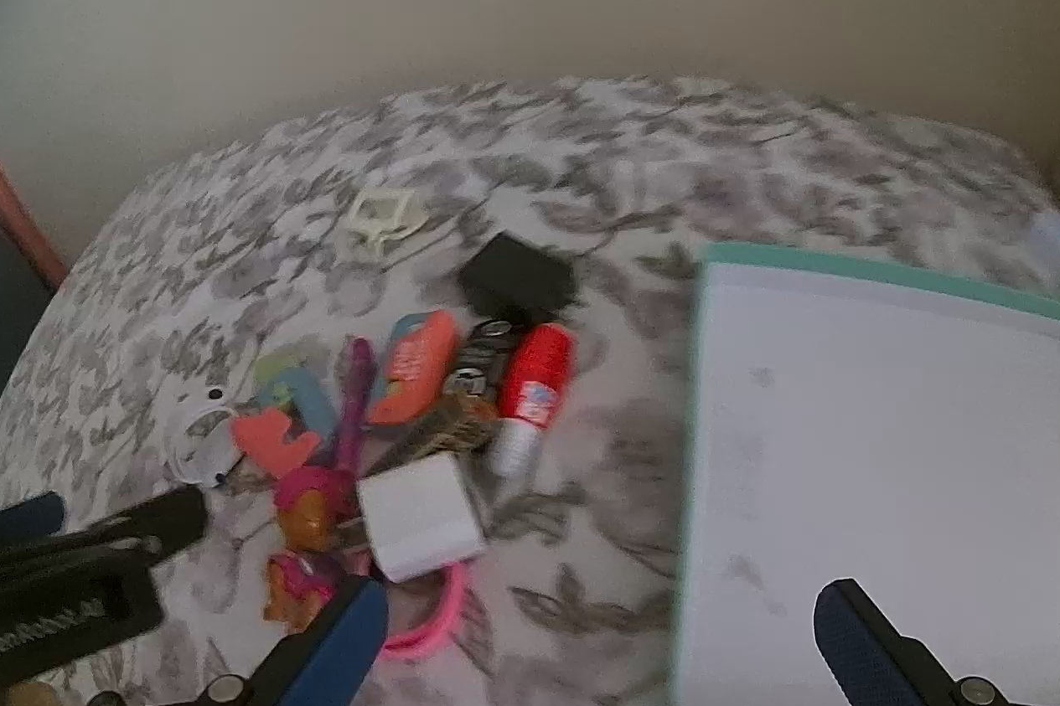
**Looking at this picture, how long is the red-capped tube @ 543,362?
A: 13.1 cm
B: 7.7 cm**
B: 7.7 cm

**Would you say the white charger cube @ 417,512 or the red-capped tube @ 543,362 is farther from the camera?
A: the red-capped tube
B: the white charger cube**
A: the red-capped tube

**How much jaw opening does the red-capped tube @ 543,362 require?**
2.8 cm.

**How far does the white charger cube @ 417,512 sit from the red-capped tube @ 543,362?
A: 9.2 cm
B: 4.3 cm**
A: 9.2 cm

